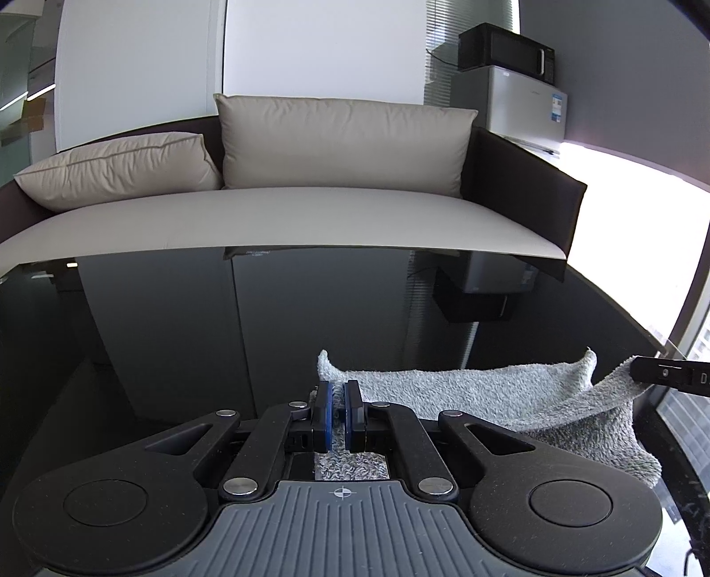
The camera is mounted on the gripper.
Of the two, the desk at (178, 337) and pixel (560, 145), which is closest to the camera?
The desk at (178, 337) is nearer.

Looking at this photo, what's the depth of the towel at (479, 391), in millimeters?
About 246 millimeters from the camera.

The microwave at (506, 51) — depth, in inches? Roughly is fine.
Depth: 43 inches.

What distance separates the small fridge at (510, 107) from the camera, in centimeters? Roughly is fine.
About 114 centimeters.

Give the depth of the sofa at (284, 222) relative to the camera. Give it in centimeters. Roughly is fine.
Its depth is about 71 centimeters.

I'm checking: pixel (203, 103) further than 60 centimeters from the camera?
Yep

